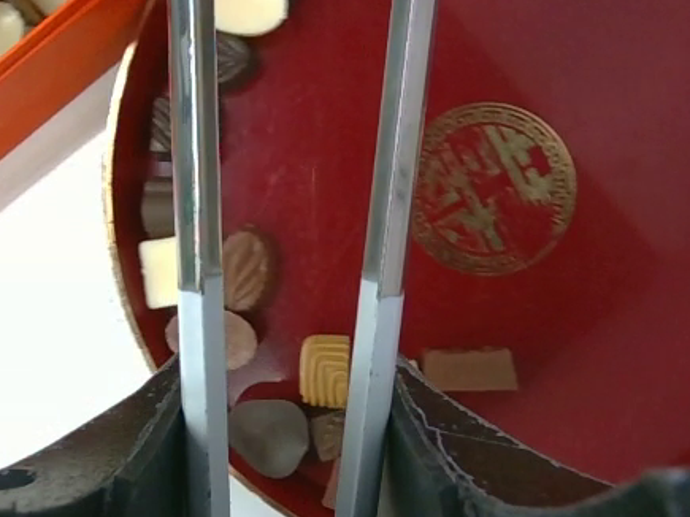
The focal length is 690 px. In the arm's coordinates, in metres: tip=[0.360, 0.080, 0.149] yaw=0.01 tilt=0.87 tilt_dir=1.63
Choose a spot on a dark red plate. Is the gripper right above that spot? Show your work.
Dark red plate: at (665, 194)
Spot straight below the gripper: (308, 307)
Offset right in the picture ≈ 0.144 m
Offset up in the picture ≈ 0.047 m
Picture right, in the arm's axes = (cos(yaw), sin(yaw)) = (cos(0.01), sin(0.01)) = (1.000, 0.010)
Picture up, in the arm's axes = (-sin(yaw), cos(yaw)) = (-0.010, 1.000)
Move = offset right × picture right + offset up × picture up = 0.144 × (1.000, 0.010) + 0.047 × (-0.010, 1.000) = (0.144, 0.048) m
Target = tip + move = (0.360, 0.080) + (0.144, 0.048) = (0.504, 0.128) m
Distance to move = √(0.144² + 0.048²) = 0.152 m
Lined up (within 0.02 m)? 0.152 ≥ 0.02, so no
